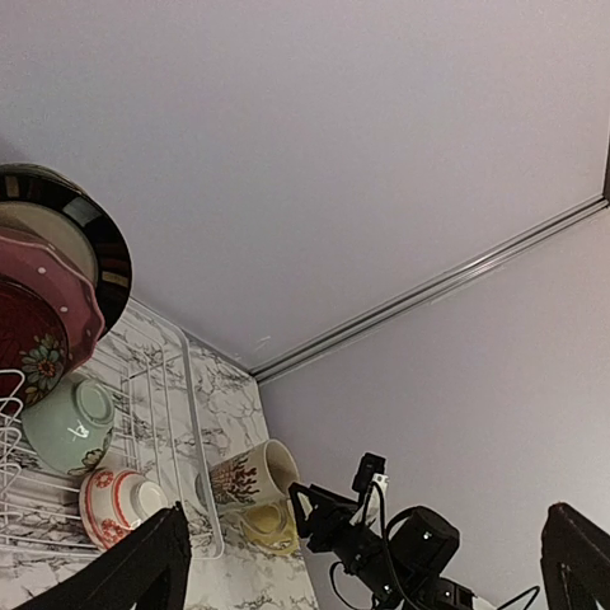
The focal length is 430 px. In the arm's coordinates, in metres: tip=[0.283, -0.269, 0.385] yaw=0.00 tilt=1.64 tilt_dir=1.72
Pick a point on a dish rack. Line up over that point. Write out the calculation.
Dish rack: at (9, 502)
Where the gripper would land: left of the image
Gap right in the image ≈ 0.000 m
Gap up in the image ≈ 0.152 m
Image right, in the arm's axes = (cos(yaw), sin(yaw)) = (cos(0.00), sin(0.00)) = (1.000, 0.000)
Image up, in the arm's axes = (-sin(yaw), cos(yaw)) = (0.000, 1.000)
Move = gap right × image right + gap up × image up = 0.000 × (1.000, 0.000) + 0.152 × (0.000, 1.000) = (0.000, 0.152) m
Goal = tip + move = (0.283, -0.269) + (0.000, 0.152) = (0.283, -0.117) m
Distance to move = √(0.000² + 0.152²) = 0.152 m
Lined up before moving (within 0.02 m)? 0.152 ≥ 0.02, so no
